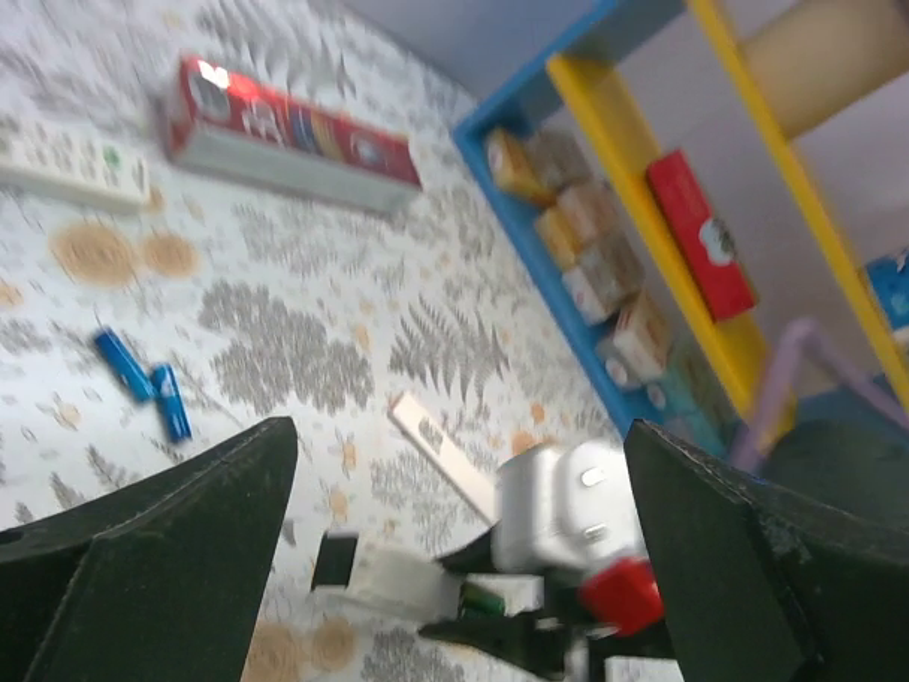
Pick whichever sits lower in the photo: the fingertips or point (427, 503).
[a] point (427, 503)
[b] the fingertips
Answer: a
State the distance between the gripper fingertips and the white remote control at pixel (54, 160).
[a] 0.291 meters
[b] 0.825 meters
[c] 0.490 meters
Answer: a
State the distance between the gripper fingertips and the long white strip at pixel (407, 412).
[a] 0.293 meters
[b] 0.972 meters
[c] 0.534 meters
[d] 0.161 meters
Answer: a
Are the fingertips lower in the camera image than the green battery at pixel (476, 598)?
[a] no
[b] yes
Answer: a
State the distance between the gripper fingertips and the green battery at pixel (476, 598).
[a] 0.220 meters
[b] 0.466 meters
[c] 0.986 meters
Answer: a
